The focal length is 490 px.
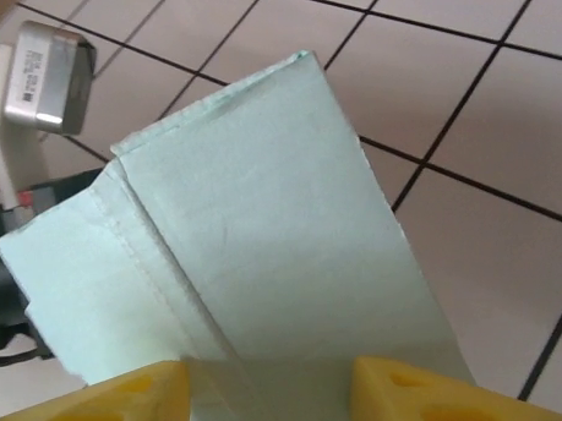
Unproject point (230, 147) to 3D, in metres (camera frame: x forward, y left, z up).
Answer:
(0.085, 0.009, 0.011)

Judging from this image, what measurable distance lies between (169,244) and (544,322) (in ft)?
0.711

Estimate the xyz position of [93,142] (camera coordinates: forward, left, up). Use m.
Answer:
(0.390, 0.154, 0.056)

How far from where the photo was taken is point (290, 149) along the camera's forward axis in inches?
3.46

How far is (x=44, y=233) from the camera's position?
0.303 ft

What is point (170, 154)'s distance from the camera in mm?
83

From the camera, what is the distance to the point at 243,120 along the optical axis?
85 mm

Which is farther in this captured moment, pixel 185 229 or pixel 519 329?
pixel 519 329

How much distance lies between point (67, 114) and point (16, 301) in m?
0.081

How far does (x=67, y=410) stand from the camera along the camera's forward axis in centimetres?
7.0

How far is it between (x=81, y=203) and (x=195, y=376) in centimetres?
3.9

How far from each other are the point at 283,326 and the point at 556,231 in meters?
0.217

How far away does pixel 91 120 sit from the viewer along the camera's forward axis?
40.4cm

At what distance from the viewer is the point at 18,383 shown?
12.06 inches

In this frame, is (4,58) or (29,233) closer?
(29,233)

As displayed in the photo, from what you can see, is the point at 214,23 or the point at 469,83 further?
the point at 214,23

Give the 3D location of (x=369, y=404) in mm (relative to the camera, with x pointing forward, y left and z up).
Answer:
(81, -15, -32)

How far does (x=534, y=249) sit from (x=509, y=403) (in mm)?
206

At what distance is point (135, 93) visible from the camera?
40.2 centimetres

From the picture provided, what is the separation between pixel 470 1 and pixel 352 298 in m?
0.318

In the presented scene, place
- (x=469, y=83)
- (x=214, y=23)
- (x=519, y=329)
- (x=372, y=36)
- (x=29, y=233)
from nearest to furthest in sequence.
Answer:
1. (x=29, y=233)
2. (x=519, y=329)
3. (x=469, y=83)
4. (x=372, y=36)
5. (x=214, y=23)

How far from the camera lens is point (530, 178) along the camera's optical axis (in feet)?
0.891

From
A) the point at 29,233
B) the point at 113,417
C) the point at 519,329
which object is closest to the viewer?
the point at 113,417
